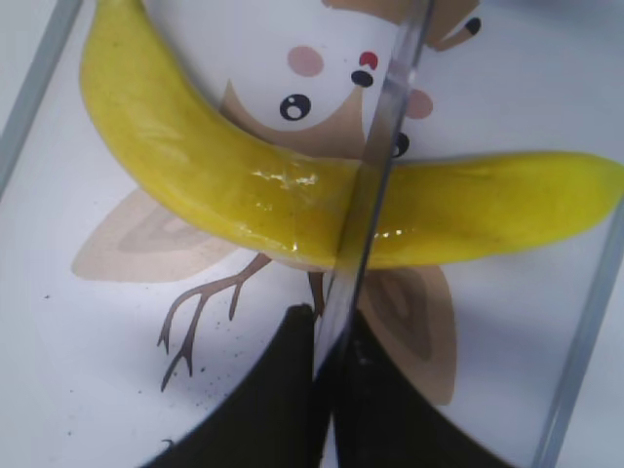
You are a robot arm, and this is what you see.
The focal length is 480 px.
The banana at (x=214, y=176) vs point (x=287, y=444), which is nearer the lens? Answer in a sentence.
Answer: Point (x=287, y=444) is in front.
Check whether the distance from the camera to point (x=170, y=364) is below 200 mm.
Answer: yes
Along the viewing direction, how far away is point (x=200, y=330) (millimetres)? Tell me briefly.
Answer: About 150 mm from the camera.
Point (x=75, y=241): less than 60 mm from camera?
Answer: no
Quick one: depth of point (x=131, y=189) (millimetres)? Answer in a sentence.
Answer: I'd estimate 146 mm.
Tell me how far it is between point (x=485, y=337) and the banana at (x=214, y=176). [millimetres] Tell me briefly.
Answer: Just about 103 mm.
